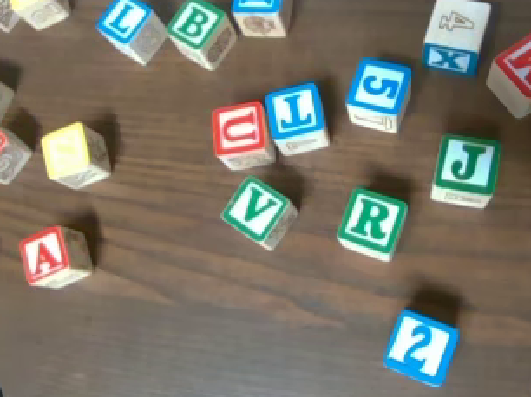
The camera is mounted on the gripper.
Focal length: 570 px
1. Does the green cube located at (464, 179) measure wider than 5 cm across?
no
